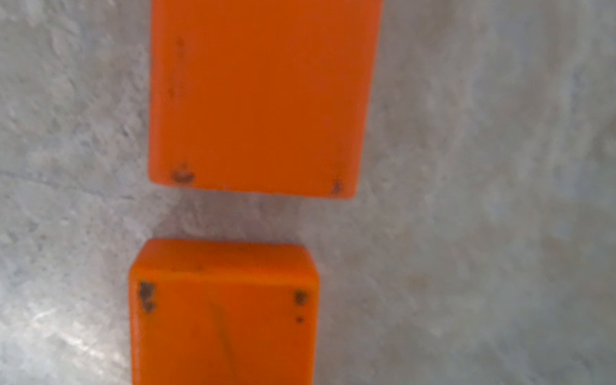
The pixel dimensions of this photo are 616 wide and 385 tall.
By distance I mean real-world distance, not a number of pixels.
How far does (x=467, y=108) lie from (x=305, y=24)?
0.106 ft

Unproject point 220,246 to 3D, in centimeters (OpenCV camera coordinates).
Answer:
(-1.5, 0.9, 7.9)

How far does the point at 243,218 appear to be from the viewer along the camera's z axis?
82mm

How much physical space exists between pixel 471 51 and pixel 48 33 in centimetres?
6.7

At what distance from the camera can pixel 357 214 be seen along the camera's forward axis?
84 millimetres

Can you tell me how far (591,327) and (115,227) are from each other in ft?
0.28

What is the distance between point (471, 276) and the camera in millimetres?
89

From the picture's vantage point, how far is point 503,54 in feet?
0.26

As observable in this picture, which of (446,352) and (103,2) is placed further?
(446,352)

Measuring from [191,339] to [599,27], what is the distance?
76 mm

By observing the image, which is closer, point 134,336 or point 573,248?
point 134,336

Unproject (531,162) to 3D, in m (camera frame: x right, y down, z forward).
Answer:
(0.035, -0.004, 0.085)

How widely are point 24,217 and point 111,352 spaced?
0.03 meters

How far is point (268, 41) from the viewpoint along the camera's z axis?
2.48 inches

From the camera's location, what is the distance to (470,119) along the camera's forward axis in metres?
0.08

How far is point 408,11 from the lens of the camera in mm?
77

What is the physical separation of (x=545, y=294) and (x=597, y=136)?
1.02 inches

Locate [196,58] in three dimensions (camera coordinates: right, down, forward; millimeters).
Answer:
(-15, -16, 62)

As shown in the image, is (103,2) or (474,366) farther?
(474,366)

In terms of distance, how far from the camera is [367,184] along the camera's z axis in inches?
3.26

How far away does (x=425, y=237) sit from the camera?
0.09 m
